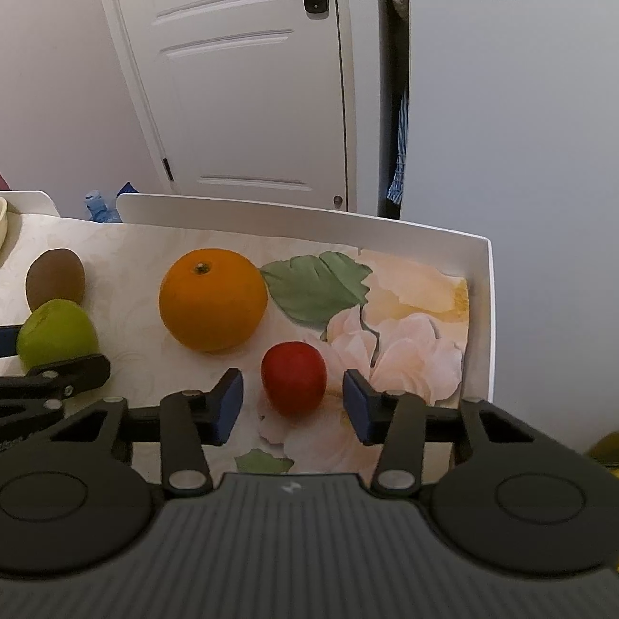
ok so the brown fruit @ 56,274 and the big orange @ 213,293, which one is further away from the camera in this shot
The brown fruit.
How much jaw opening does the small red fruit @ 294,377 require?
About 1.1 inches.
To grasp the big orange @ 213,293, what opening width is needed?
About 2.2 inches.
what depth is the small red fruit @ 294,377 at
About 6.0 inches.
